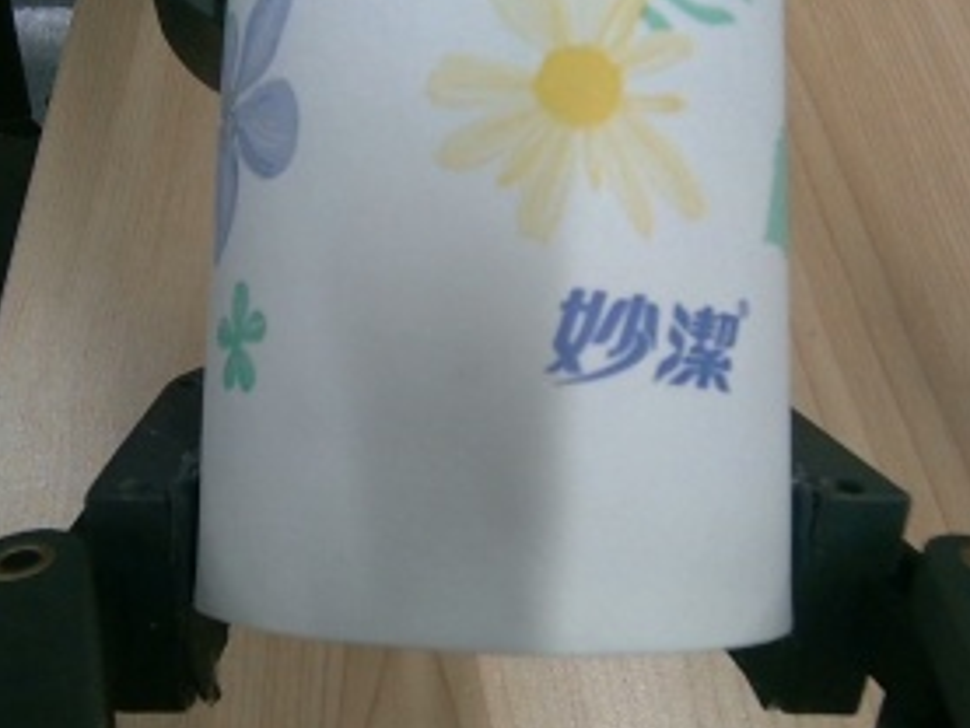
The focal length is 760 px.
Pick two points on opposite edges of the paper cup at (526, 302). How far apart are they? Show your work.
True span ~ 5.0 cm
Edges: (215, 302), (786, 302)
Apparent span = 786 - 215 = 571 px
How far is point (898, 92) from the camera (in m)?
0.234
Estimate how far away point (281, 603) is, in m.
0.062
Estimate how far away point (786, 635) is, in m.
0.072
